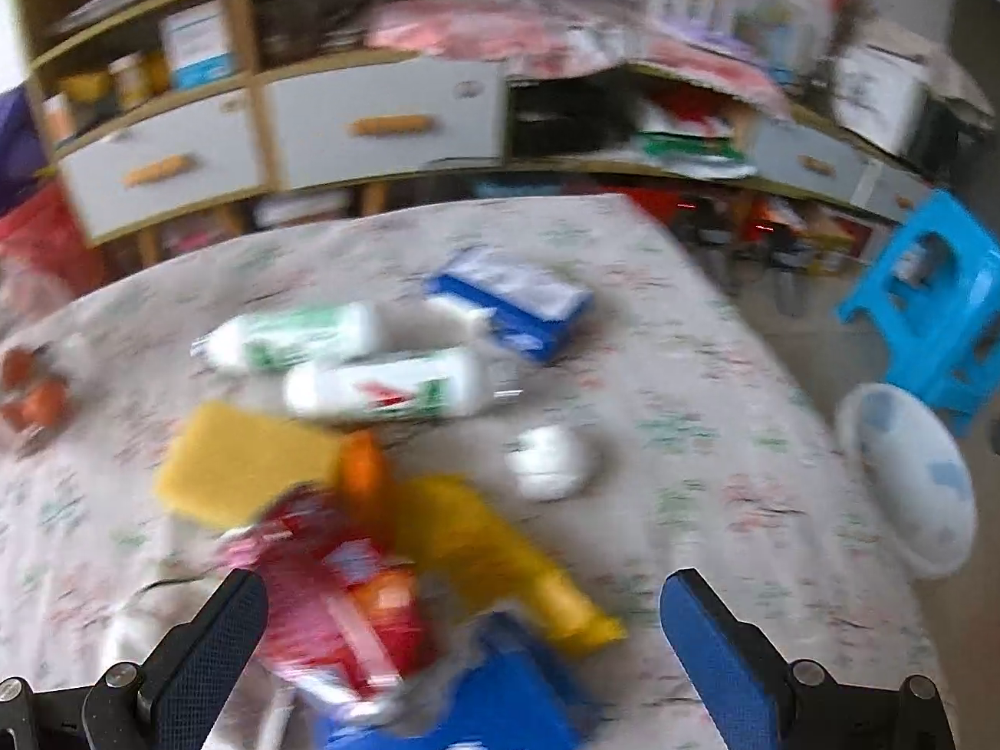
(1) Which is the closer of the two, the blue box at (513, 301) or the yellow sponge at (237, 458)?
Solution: yellow sponge
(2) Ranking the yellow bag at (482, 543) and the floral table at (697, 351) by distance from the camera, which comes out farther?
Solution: floral table
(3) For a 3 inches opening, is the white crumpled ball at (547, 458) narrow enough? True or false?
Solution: true
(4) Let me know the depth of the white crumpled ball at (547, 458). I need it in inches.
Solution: 8.6
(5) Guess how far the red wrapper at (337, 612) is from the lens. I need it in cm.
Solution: 13.5
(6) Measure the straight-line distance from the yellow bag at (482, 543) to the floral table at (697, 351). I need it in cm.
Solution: 20.6
